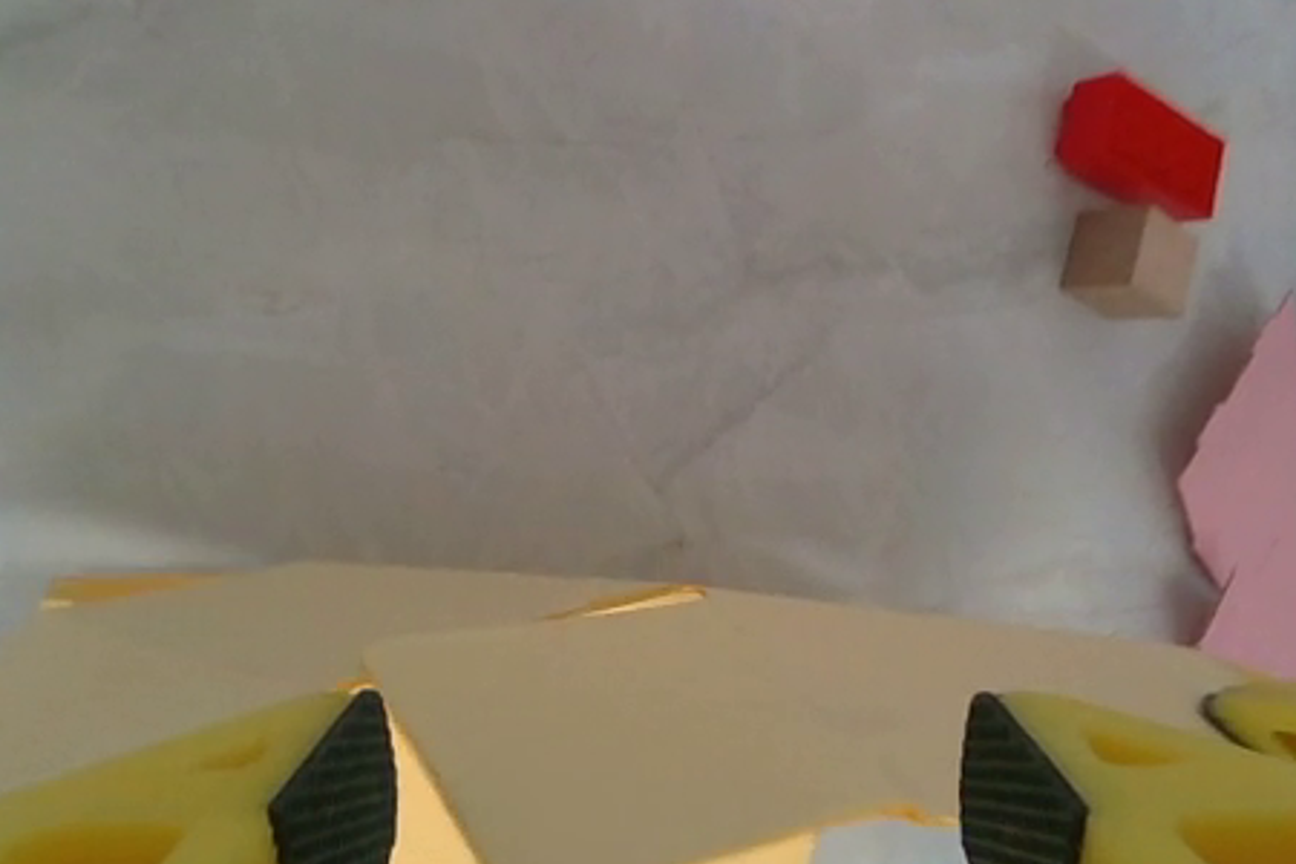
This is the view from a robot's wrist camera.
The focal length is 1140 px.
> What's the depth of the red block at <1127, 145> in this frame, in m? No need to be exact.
0.39 m
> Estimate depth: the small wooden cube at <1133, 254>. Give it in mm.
379 mm
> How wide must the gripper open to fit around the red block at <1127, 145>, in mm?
36 mm
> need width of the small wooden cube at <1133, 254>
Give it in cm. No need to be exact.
4 cm
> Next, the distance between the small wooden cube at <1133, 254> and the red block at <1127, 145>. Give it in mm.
39 mm
